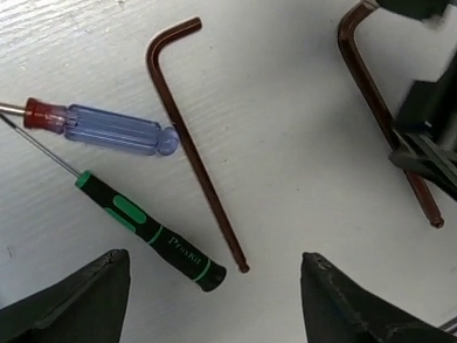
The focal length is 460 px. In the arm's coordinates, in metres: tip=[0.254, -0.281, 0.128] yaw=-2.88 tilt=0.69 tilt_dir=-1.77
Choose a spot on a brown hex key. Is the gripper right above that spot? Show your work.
Brown hex key: at (200, 163)
Spot straight below the gripper: (151, 187)
Offset right in the picture ≈ 0.027 m
Offset up in the picture ≈ 0.012 m
Picture right, in the arm's axes = (cos(yaw), sin(yaw)) = (cos(-2.88), sin(-2.88)) = (-0.966, -0.259)
Picture up, in the arm's axes = (-sin(yaw), cos(yaw)) = (0.259, -0.966)
Move = offset right · picture right + offset up · picture up = 0.027 · (-0.966, -0.259) + 0.012 · (0.259, -0.966) = (-0.023, -0.019) m
Goal = tip + move = (0.254, -0.281) + (-0.023, -0.019) = (0.231, -0.300) m
Distance to move = √((-0.023)² + (-0.019)²) = 0.030 m
Lined up (within 0.02 m)? 0.030 ≥ 0.02, so no
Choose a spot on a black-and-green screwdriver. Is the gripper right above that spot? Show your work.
Black-and-green screwdriver: at (151, 232)
Spot straight below the gripper: (151, 187)
Offset right in the picture ≈ -0.003 m
Offset up in the picture ≈ -0.022 m
Picture right, in the arm's axes = (cos(yaw), sin(yaw)) = (cos(-2.88), sin(-2.88)) = (-0.966, -0.259)
Picture up, in the arm's axes = (-sin(yaw), cos(yaw)) = (0.259, -0.966)
Move = offset right · picture right + offset up · picture up = -0.003 · (-0.966, -0.259) + (-0.022) · (0.259, -0.966) = (-0.003, 0.022) m
Goal = tip + move = (0.254, -0.281) + (-0.003, 0.022) = (0.251, -0.259) m
Distance to move = √((-0.003)² + 0.022²) = 0.022 m
Lined up (within 0.02 m)? 0.022 ≥ 0.02, so no
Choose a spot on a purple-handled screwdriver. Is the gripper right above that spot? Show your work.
Purple-handled screwdriver: at (116, 130)
Spot straight below the gripper: (151, 187)
Offset right in the picture ≈ -0.018 m
Offset up in the picture ≈ 0.034 m
Picture right, in the arm's axes = (cos(yaw), sin(yaw)) = (cos(-2.88), sin(-2.88)) = (-0.966, -0.259)
Picture up, in the arm's axes = (-sin(yaw), cos(yaw)) = (0.259, -0.966)
Move = offset right · picture right + offset up · picture up = -0.018 · (-0.966, -0.259) + 0.034 · (0.259, -0.966) = (0.026, -0.028) m
Goal = tip + move = (0.254, -0.281) + (0.026, -0.028) = (0.280, -0.309) m
Distance to move = √(0.026² + (-0.028)²) = 0.038 m
Lined up (within 0.02 m)? 0.038 ≥ 0.02, so no
